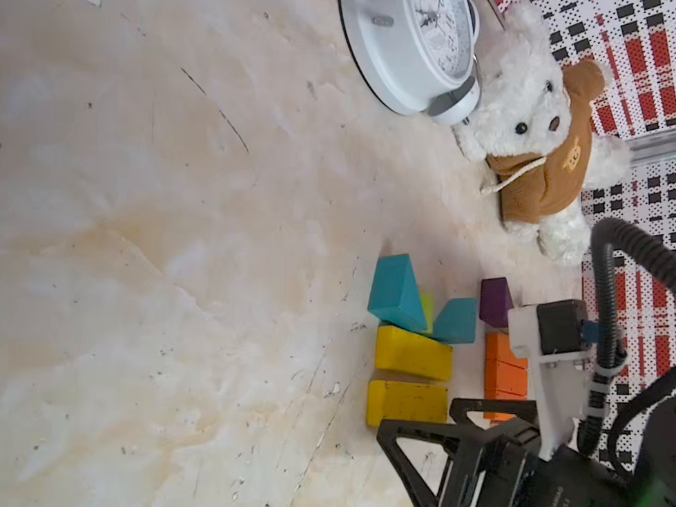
(1) Tell me the distance from the camera to pixel column 115, row 10. I need it in m. Round it. Return JSON.
Solution: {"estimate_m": 0.25}
(2) Depth to pixel column 458, row 112, please. I need it in m. Round it. Return JSON.
Solution: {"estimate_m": 0.40}
(3) How far off is pixel column 248, row 394 from whoever took this picture, in m? Round it. Return JSON.
Solution: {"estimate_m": 0.26}
(4) Which of pixel column 311, row 22 and pixel column 641, row 176 is the camera farther from? Return JSON.
Solution: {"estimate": "pixel column 641, row 176"}
(5) Which of pixel column 501, row 289 and pixel column 150, row 7 is at the front, depth-wise? Return JSON.
Solution: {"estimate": "pixel column 150, row 7"}
(6) Tell me how far it is between pixel column 115, row 10 and pixel column 501, row 289. I need it in m. Round it. Return JSON.
Solution: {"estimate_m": 0.37}
(7) What's the spatial distance between pixel column 150, row 7 and pixel column 248, row 394, in m? Round it. Return JSON.
Solution: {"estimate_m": 0.18}
(8) Between pixel column 311, row 22 and pixel column 458, row 112, how far is it, in m? Round it. Return JSON.
Solution: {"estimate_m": 0.14}
